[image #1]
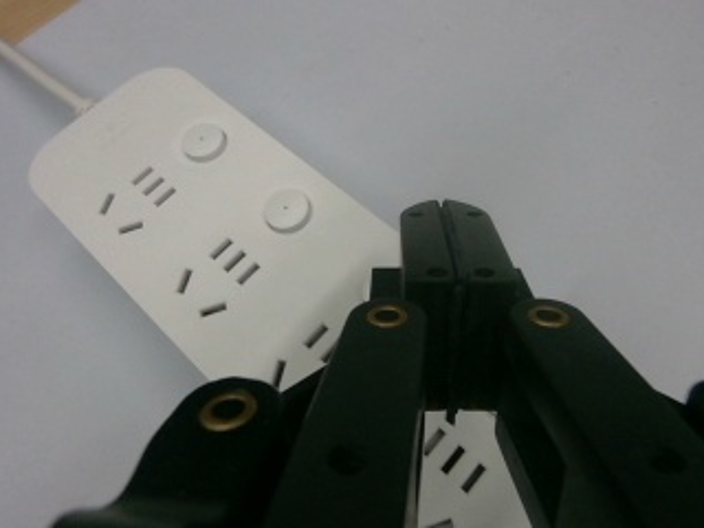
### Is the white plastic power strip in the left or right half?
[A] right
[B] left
B

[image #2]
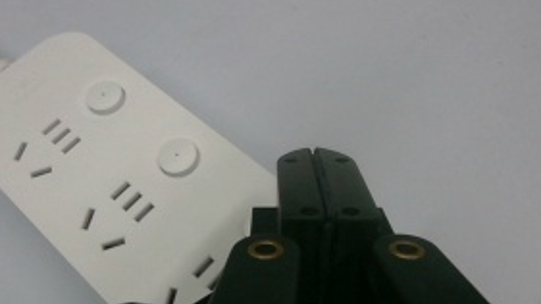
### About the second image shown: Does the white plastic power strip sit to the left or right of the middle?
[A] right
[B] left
B

